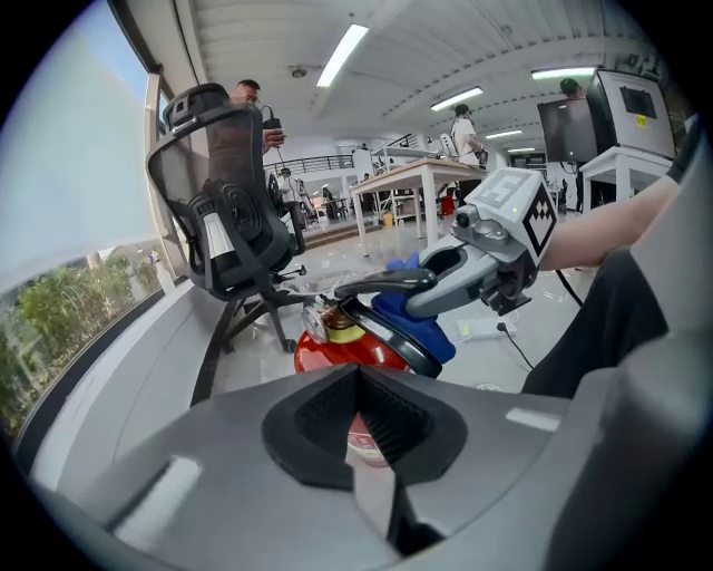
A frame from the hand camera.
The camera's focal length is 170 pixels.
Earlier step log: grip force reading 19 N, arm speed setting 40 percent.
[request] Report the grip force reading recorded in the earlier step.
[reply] 19 N
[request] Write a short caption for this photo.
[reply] A gripper with a patterned marker on it works near a shiny red object in a bright, busy workspace.
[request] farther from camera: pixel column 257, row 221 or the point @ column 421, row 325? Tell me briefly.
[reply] It's pixel column 257, row 221.
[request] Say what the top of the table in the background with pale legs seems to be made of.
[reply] The table's top seems to be made of wood.
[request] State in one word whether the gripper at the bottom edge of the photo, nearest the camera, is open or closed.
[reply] Open
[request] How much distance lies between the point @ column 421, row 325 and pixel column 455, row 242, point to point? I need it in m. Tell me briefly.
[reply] Looks like 0.107 metres.
